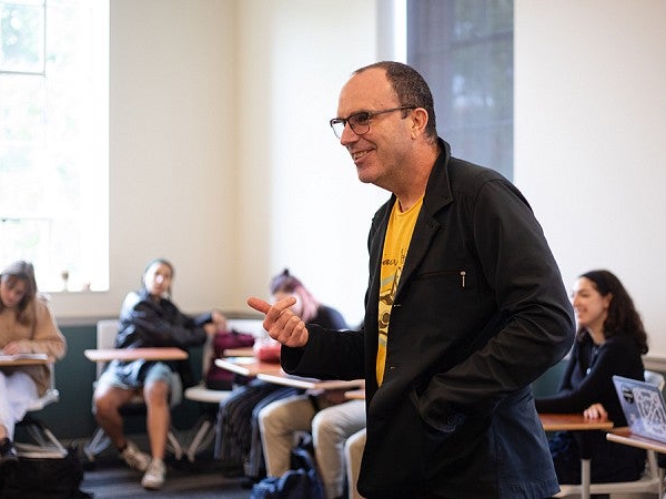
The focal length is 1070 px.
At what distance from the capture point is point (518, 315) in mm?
1796

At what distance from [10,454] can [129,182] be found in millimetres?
2402

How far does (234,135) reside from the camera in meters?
8.18

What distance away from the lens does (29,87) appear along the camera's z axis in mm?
7698

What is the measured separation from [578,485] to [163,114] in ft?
15.5

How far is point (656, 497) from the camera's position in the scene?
13.8 feet

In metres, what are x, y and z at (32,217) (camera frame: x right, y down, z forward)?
(-2.14, -0.23, 7.70)

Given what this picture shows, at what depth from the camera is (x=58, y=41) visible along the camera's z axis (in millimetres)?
7784

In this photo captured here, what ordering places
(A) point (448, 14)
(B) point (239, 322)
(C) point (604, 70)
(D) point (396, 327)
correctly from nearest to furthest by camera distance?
1. (D) point (396, 327)
2. (C) point (604, 70)
3. (A) point (448, 14)
4. (B) point (239, 322)

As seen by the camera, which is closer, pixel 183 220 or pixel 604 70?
pixel 604 70

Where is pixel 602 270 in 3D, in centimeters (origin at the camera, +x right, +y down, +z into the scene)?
(113, 9, 448)

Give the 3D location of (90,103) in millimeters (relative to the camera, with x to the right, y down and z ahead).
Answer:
(-1761, -1060, 7822)

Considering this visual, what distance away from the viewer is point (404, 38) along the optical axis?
6.37 m

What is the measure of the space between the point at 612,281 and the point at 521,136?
1123 mm

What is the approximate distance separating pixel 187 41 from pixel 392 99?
6226 millimetres

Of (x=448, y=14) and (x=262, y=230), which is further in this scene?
(x=262, y=230)

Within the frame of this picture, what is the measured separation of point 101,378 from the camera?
6.98 metres

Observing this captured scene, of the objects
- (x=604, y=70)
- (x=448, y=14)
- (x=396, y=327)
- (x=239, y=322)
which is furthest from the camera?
(x=239, y=322)

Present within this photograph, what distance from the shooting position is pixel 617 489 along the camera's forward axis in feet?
13.6

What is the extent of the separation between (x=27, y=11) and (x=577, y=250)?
464 cm

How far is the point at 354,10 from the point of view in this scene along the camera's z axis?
6592 millimetres

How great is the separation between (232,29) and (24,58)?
1541 mm

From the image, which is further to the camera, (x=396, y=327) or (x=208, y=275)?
(x=208, y=275)
